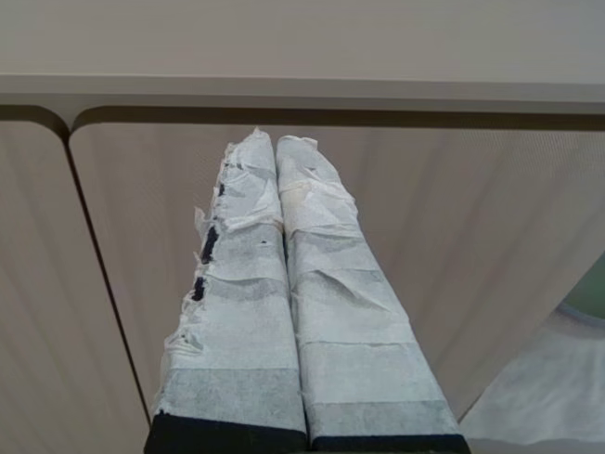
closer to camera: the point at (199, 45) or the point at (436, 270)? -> The point at (199, 45), I think.
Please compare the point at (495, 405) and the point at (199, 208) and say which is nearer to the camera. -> Pretty sure it's the point at (199, 208).
